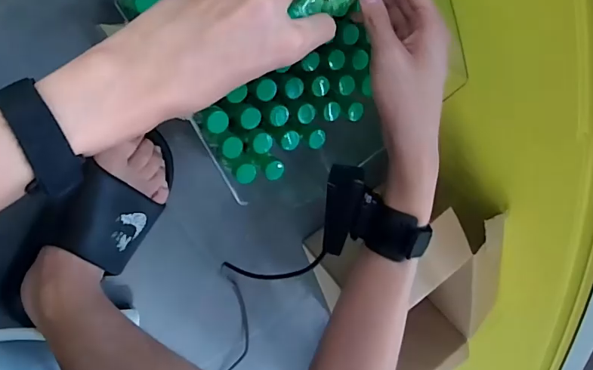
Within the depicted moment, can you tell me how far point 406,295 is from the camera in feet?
1.173

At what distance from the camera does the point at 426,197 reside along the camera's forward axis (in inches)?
13.61

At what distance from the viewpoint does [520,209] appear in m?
0.568

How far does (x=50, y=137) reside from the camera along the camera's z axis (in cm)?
20.1

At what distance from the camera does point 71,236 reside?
1.357 feet

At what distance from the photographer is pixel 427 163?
0.340 metres

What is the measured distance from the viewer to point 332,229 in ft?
1.267

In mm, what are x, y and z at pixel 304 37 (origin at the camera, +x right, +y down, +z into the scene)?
(8, -84, 259)

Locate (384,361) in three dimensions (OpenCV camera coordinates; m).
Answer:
(0.078, 0.139, 0.354)

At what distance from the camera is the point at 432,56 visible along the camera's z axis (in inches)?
12.79

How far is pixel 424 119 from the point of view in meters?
0.329

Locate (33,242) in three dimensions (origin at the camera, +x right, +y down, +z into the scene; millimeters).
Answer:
(-282, 64, 445)

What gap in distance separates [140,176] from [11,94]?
0.266 metres
